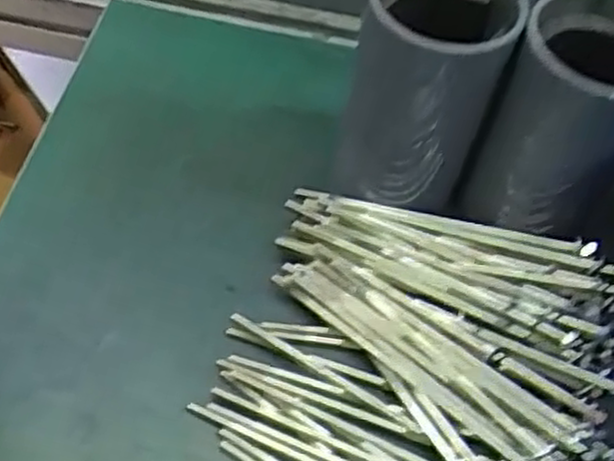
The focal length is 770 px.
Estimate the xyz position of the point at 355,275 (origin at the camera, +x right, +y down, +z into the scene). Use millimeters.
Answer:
(26, 24, 408)

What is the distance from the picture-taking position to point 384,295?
1.327 feet

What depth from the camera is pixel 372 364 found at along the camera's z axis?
1.276 feet

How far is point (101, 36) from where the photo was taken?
505 mm

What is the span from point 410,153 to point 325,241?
7.2 cm

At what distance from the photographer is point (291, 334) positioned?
0.397 meters

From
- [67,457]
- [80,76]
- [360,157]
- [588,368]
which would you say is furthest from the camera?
[80,76]

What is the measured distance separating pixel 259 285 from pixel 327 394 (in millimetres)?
72

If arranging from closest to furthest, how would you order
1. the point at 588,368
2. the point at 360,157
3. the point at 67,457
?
the point at 67,457
the point at 588,368
the point at 360,157

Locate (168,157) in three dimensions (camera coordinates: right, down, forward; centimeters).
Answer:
(-8.9, -4.6, 49.1)

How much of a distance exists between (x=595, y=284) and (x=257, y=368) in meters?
0.184

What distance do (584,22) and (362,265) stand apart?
164 mm

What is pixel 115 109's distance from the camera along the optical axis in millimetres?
497

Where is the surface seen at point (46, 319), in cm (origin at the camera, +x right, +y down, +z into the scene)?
(-13.4, 4.6, 38.9)

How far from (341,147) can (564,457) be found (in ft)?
0.660

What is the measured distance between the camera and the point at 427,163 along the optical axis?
17.43 inches

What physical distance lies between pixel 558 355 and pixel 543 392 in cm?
2.0

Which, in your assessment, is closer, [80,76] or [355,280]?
[355,280]

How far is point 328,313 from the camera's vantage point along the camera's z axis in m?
0.399

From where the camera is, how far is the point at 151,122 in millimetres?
498

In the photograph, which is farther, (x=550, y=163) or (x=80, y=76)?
(x=80, y=76)

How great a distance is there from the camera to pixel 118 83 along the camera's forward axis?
49.6 cm
